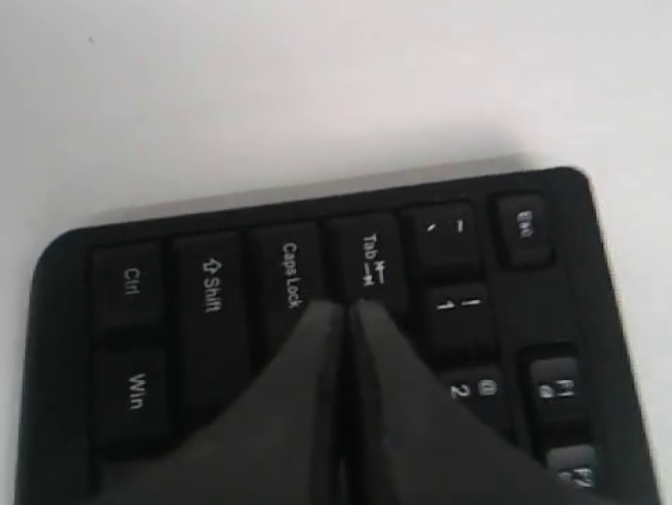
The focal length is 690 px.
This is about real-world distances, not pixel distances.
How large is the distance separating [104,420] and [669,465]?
13.7 centimetres

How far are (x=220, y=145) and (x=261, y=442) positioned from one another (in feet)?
0.43

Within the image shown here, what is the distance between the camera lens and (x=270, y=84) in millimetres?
194

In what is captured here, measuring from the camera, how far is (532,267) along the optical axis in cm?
16.7

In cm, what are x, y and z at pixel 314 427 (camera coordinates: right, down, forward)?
(-0.2, 1.9, 7.7)

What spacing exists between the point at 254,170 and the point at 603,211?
96 mm

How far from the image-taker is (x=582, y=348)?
0.17 meters

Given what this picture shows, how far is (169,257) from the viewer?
167 millimetres

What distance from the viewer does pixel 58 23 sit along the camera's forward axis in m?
0.20

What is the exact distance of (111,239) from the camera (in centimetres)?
17.0

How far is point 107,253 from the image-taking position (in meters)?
0.17

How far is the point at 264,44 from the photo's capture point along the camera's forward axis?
19.6 centimetres

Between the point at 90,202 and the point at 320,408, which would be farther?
the point at 90,202

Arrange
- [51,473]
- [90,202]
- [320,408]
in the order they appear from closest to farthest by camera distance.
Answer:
1. [320,408]
2. [51,473]
3. [90,202]

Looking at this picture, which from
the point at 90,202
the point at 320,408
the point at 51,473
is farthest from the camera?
the point at 90,202

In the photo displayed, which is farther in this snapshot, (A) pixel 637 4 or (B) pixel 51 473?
(A) pixel 637 4

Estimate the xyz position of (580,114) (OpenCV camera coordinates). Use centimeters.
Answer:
(6.9, -3.9, 19.4)

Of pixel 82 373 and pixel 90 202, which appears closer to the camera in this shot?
pixel 82 373

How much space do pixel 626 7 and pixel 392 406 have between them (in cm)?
16.8

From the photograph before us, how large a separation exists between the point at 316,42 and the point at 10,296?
0.11 m

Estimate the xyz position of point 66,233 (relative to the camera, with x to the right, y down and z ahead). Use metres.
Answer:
(-0.066, -0.005, 0.171)

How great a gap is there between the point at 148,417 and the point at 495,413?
3.07 inches

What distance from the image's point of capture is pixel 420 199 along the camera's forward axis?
17.1 cm
